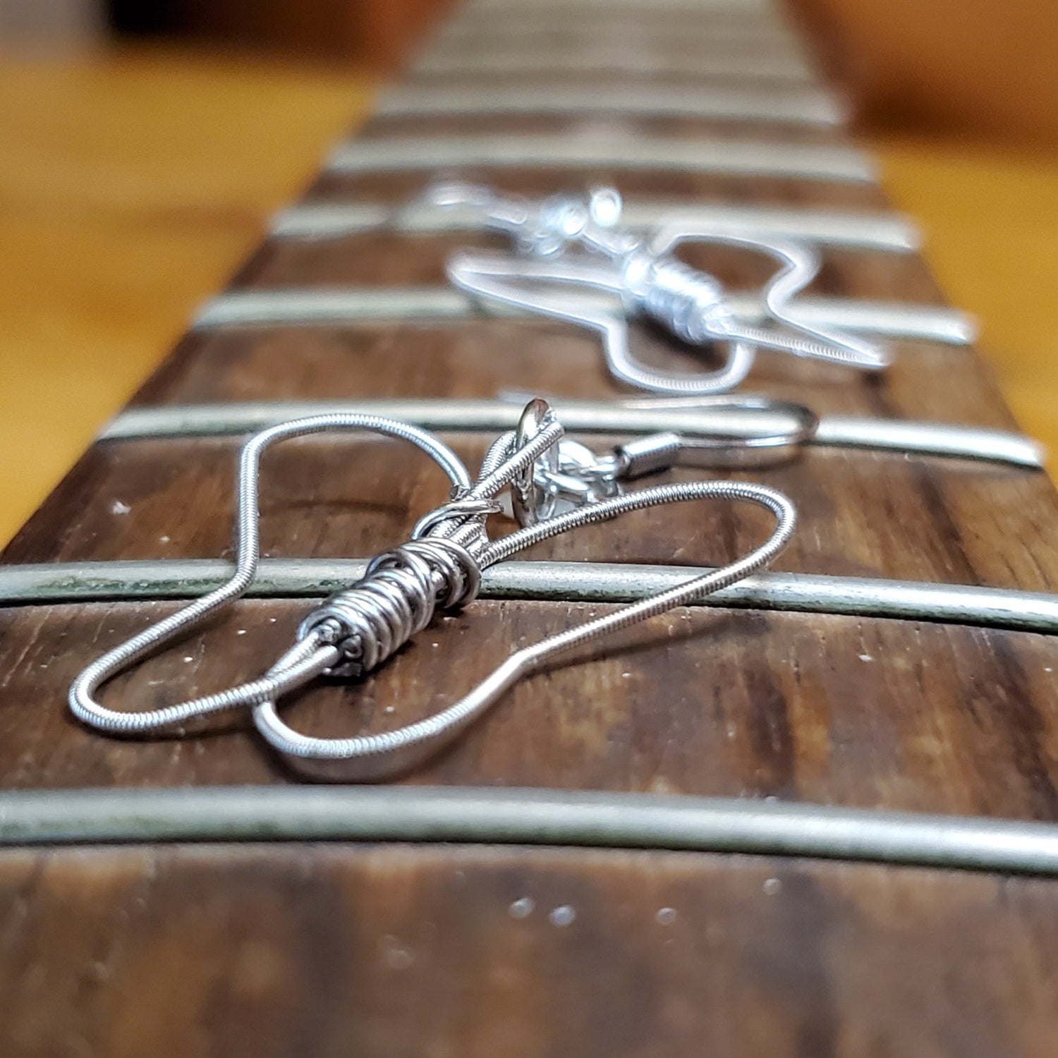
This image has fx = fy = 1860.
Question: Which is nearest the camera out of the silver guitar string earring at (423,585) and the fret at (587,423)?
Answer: The silver guitar string earring is in front.

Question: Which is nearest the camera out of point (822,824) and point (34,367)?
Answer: I'd say point (822,824).

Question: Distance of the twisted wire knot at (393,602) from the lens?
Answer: It's about 79 millimeters away.

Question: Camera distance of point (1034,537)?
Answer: Estimated at 95 millimeters.

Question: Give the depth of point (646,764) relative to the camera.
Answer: Estimated at 77 millimeters.

